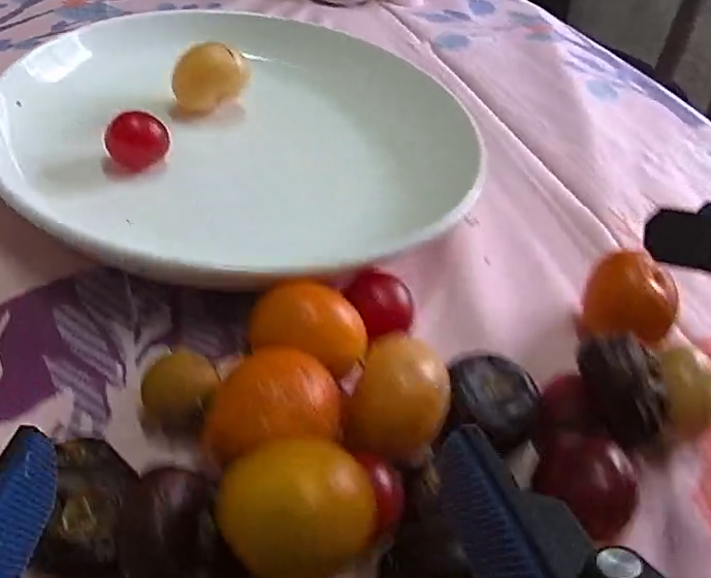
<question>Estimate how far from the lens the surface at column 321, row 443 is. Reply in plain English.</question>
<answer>From the viewpoint of this photo, the surface at column 321, row 443 is 15.6 centimeters away.</answer>
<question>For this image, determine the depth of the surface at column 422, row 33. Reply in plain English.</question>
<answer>From where the picture was taken, the surface at column 422, row 33 is about 51.6 centimeters away.</answer>
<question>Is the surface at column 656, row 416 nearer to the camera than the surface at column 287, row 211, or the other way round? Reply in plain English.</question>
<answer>From the camera's viewpoint, the closer of the surface at column 287, row 211 and the surface at column 656, row 416 is the surface at column 656, row 416.</answer>
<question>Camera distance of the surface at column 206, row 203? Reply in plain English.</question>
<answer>From the look of it, the surface at column 206, row 203 is 28.9 centimeters from the camera.</answer>
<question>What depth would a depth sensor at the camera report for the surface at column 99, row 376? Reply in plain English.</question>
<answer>The z-distance from the camera to the surface at column 99, row 376 is 21.6 centimeters.</answer>
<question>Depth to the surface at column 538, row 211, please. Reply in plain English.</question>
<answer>The camera sees the surface at column 538, row 211 at a depth of 34.4 centimeters.</answer>
